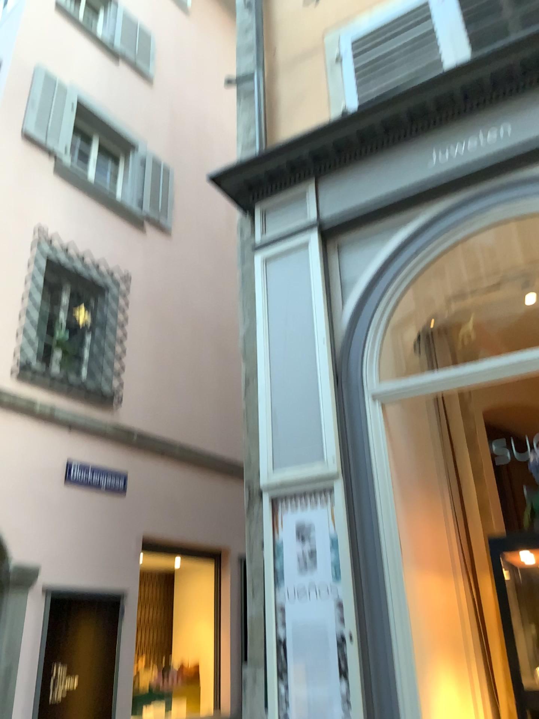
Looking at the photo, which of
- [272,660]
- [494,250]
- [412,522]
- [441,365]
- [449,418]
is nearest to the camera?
[272,660]

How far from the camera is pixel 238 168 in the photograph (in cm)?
440

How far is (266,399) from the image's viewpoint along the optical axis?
377 cm

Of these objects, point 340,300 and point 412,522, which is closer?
point 412,522

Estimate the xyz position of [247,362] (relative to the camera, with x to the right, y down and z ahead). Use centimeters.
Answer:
(-14, 7, 411)

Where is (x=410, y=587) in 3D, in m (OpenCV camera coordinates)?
(0.74, 1.23, 3.15)

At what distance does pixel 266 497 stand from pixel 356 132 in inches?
96.3

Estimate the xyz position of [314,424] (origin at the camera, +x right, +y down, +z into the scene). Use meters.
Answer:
(0.27, 0.42, 3.54)

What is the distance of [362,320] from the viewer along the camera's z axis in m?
3.73

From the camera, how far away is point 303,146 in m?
4.19

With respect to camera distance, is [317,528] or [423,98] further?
[423,98]

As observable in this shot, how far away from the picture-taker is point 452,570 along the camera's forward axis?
3.76 meters

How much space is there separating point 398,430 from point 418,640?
1.16m

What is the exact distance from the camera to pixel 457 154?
3.73 meters

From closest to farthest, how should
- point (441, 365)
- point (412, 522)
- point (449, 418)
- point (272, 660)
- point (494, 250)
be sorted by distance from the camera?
point (272, 660) → point (412, 522) → point (494, 250) → point (449, 418) → point (441, 365)

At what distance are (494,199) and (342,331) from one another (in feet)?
3.86

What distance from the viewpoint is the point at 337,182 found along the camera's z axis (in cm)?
415

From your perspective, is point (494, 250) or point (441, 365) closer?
point (494, 250)

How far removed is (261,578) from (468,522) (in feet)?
4.87

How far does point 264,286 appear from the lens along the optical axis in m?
4.14

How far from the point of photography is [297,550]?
333 cm

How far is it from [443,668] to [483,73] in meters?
3.56

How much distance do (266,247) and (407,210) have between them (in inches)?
39.3
